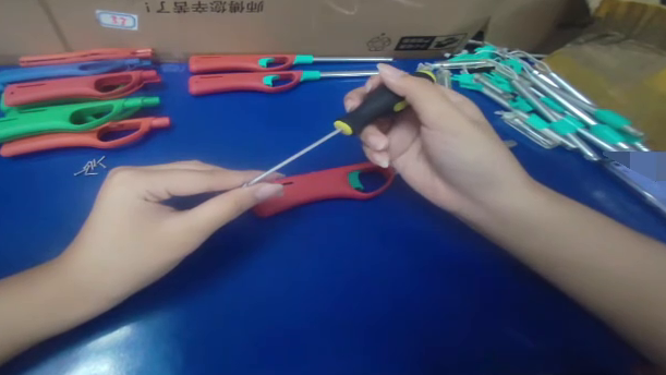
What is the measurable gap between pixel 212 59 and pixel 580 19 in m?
0.47

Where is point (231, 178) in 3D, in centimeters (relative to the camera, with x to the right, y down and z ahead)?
(-5.9, -0.5, 20.5)

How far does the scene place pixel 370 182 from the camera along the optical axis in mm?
324

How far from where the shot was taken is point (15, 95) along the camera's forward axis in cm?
26.3

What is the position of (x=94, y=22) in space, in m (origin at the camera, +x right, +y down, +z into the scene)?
(-0.256, -0.230, 0.292)

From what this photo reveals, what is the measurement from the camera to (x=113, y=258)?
178 millimetres

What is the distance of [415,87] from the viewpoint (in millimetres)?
214

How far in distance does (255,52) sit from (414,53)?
0.694ft

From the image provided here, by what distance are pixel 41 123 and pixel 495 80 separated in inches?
20.00

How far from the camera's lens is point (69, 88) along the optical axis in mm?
281

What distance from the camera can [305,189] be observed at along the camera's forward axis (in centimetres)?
29.8

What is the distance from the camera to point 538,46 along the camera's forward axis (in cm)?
51.4

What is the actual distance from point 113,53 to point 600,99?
56.2 cm

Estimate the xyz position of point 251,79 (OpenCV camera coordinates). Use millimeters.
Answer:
(-88, -157, 367)

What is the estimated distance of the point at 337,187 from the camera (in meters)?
0.31

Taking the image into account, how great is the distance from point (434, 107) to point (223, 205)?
0.469 ft

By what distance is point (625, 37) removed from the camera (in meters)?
0.41
